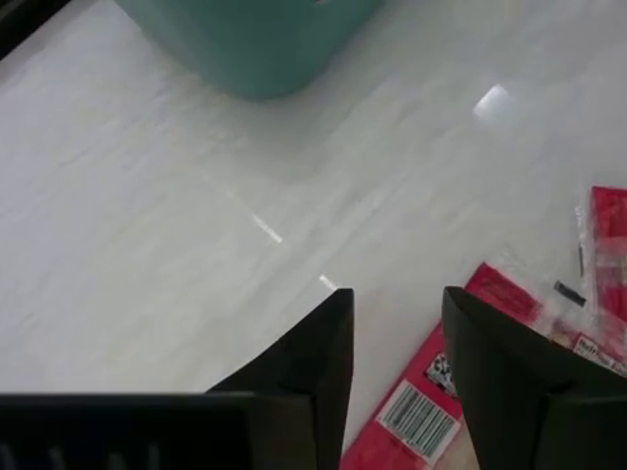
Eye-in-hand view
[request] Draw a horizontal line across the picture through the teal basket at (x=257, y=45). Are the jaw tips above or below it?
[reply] below
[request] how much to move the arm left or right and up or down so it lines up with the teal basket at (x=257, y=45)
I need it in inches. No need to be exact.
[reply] 2 inches to the left, 3 inches up
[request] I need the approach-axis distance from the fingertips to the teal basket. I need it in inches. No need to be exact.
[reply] 5 inches
